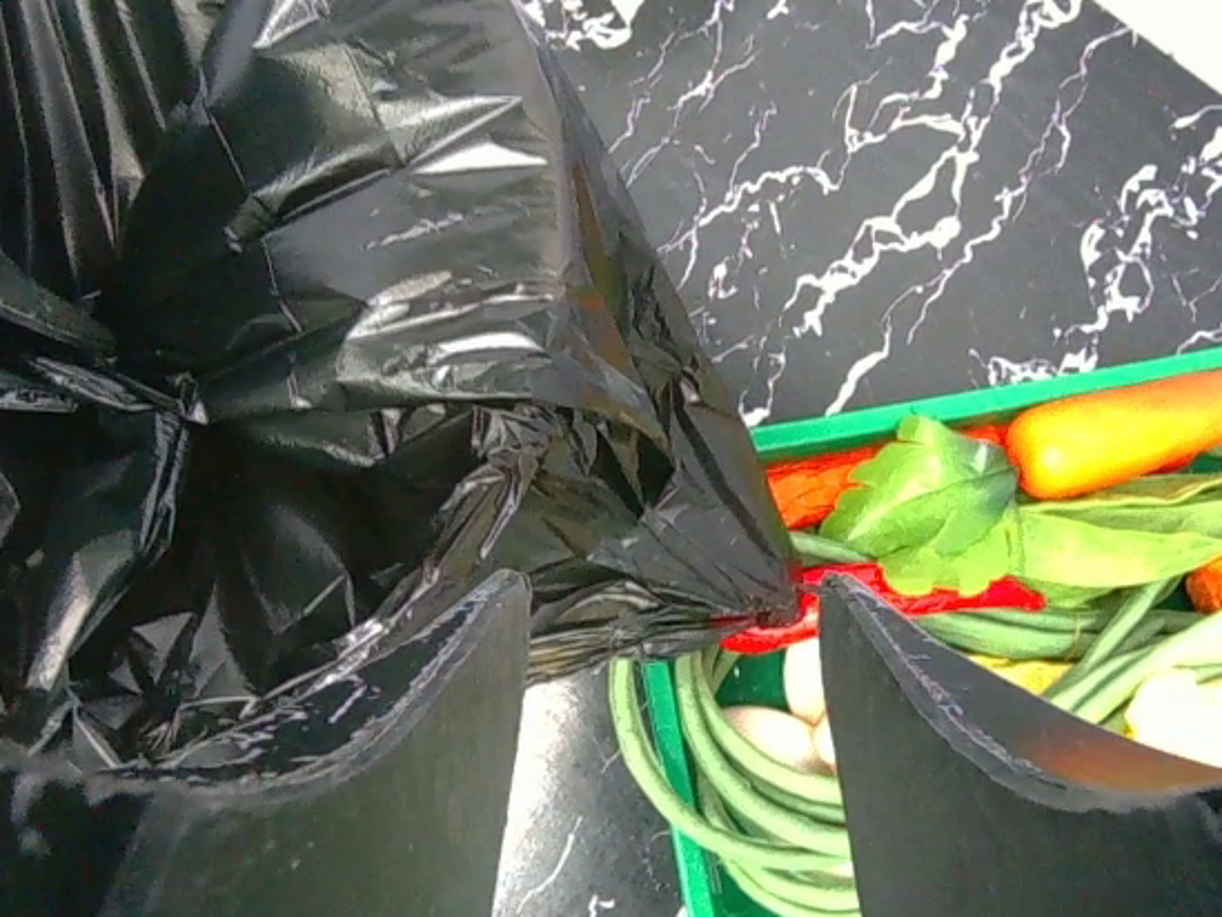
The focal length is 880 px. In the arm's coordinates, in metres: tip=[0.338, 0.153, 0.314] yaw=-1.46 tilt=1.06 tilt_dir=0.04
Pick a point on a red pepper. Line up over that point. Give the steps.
Red pepper: pixel (1002, 595)
Where the gripper would land: (620, 632)
Error right in the picture ≈ 0.176 m
Error up in the picture ≈ 0.014 m
Picture right, in the arm's axes = (cos(yaw), sin(yaw)) = (cos(-1.46), sin(-1.46)) = (0.111, -0.994)
Picture up, in the arm's axes = (-sin(yaw), cos(yaw)) = (0.994, 0.111)
Move = error right × picture right + error up × picture up = 0.176 × (0.111, -0.994) + 0.014 × (0.994, 0.111) = (0.033, -0.173) m
Goal = tip + move = (0.338, 0.153) + (0.033, -0.173) = (0.371, -0.020) m
Length of the move = √(0.033² + (-0.173)²) = 0.176 m
Already lined up (within 0.02 m)? 0.176 ≥ 0.02, so no
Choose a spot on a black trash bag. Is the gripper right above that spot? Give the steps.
Black trash bag: pixel (330, 328)
Where the gripper would land: (620, 632)
Error right in the picture ≈ -0.069 m
Error up in the picture ≈ 0.057 m
Picture right, in the arm's axes = (cos(yaw), sin(yaw)) = (cos(-1.46), sin(-1.46)) = (0.111, -0.994)
Picture up, in the arm's axes = (-sin(yaw), cos(yaw)) = (0.994, 0.111)
Move = error right × picture right + error up × picture up = -0.069 × (0.111, -0.994) + 0.057 × (0.994, 0.111) = (0.049, 0.075) m
Goal = tip + move = (0.338, 0.153) + (0.049, 0.075) = (0.387, 0.228) m
Length of the move = √(0.049² + 0.075²) = 0.090 m
Lined up (within 0.02 m)? 0.090 ≥ 0.02, so no
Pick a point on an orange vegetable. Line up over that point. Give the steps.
Orange vegetable: pixel (1076, 446)
Where the gripper would land: (620, 632)
Error right in the picture ≈ 0.206 m
Error up in the picture ≈ 0.081 m
Picture right, in the arm's axes = (cos(yaw), sin(yaw)) = (cos(-1.46), sin(-1.46)) = (0.111, -0.994)
Picture up, in the arm's axes = (-sin(yaw), cos(yaw)) = (0.994, 0.111)
Move = error right × picture right + error up × picture up = 0.206 × (0.111, -0.994) + 0.081 × (0.994, 0.111) = (0.103, -0.196) m
Goal = tip + move = (0.338, 0.153) + (0.103, -0.196) = (0.441, -0.043) m
Length of the move = √(0.103² + (-0.196)²) = 0.221 m
Already lined up (within 0.02 m)? 0.221 ≥ 0.02, so no
